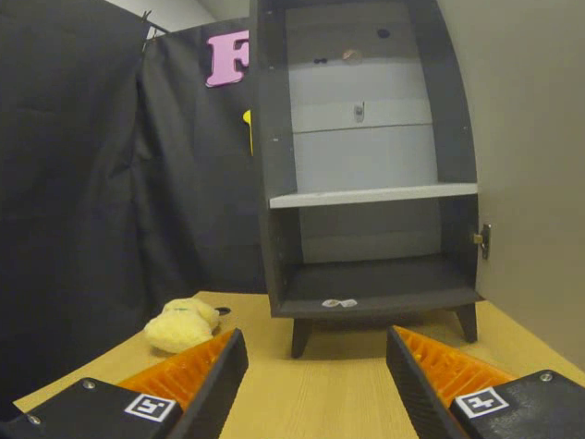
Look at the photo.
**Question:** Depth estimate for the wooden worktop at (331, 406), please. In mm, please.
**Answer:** 332 mm

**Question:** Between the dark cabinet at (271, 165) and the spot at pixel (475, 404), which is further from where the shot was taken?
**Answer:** the dark cabinet at (271, 165)

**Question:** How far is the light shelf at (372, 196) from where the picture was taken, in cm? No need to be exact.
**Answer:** 43 cm

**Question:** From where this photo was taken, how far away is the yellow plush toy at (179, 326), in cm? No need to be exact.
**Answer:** 47 cm

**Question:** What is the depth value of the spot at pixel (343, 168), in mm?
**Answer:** 692 mm

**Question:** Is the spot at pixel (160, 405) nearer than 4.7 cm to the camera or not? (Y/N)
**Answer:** N

